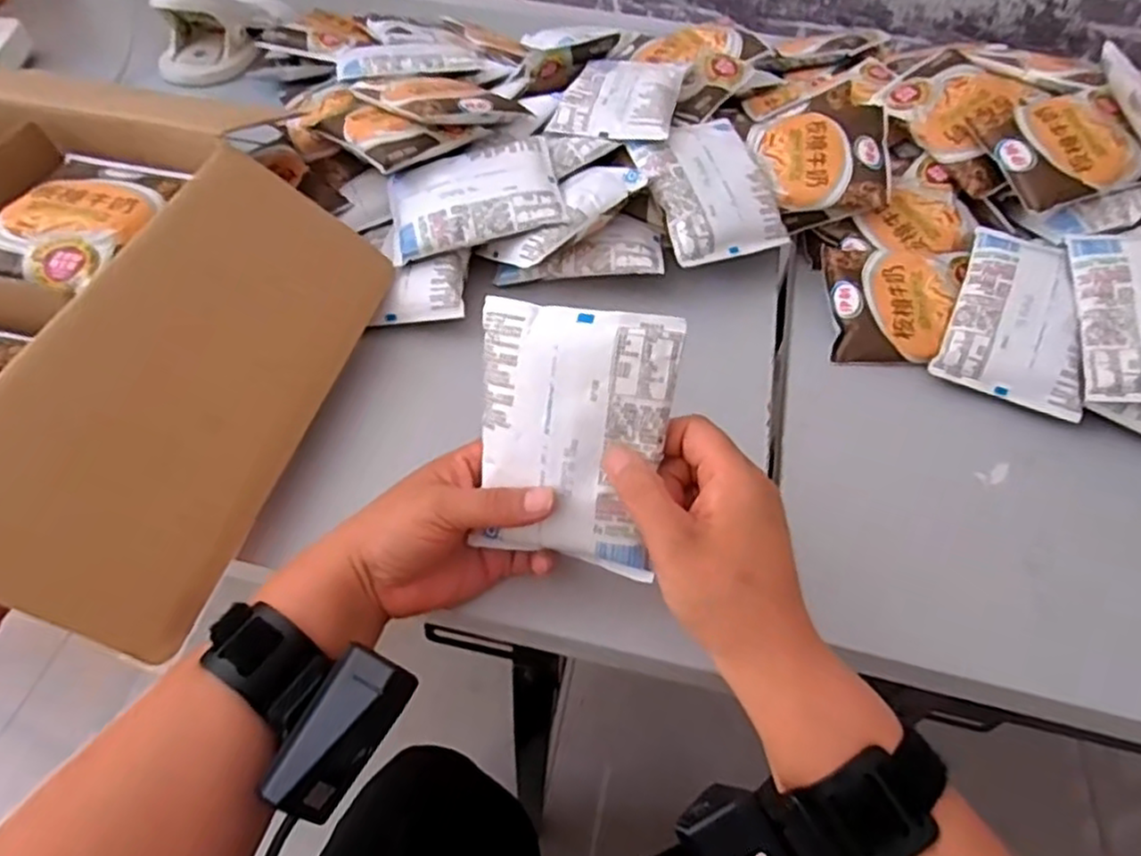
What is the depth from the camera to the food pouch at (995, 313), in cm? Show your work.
Edge pixels: (929, 362), (1082, 415)
Actual span across the line of sight ≈ 11.6 cm
Span in pixels = √((1082 − 929)² + (415 − 362)²) = 162 px
Focal length ≈ 710 px
Depth = focal length × actual span / span in pixels = 710 × 11.6 / 162 = 50.8 cm
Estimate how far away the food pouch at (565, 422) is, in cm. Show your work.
Edge pixels: (583, 308), (551, 550)
Actual span across the line of sight ≈ 12.0 cm
Span in pixels = √((583 − 551)² + (550 − 308)²) = 244 px
Depth = focal length × actual span / span in pixels = 710 × 12.0 / 244 = 34.9 cm
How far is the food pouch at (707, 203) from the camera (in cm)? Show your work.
Edge pixels: (679, 125), (739, 257)
Actual span across the line of sight ≈ 11.3 cm
Span in pixels = √((739 − 679)² + (257 − 125)²) = 145 px
Depth = focal length × actual span / span in pixels = 710 × 11.3 / 145 = 55.3 cm
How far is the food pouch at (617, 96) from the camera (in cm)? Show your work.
Edge pixels: (545, 131), (687, 67)
Actual span across the line of sight ≈ 12.8 cm
Span in pixels = √((687 − 545)² + (131 − 67)²) = 156 px
Depth = focal length × actual span / span in pixels = 710 × 12.8 / 156 = 58.3 cm
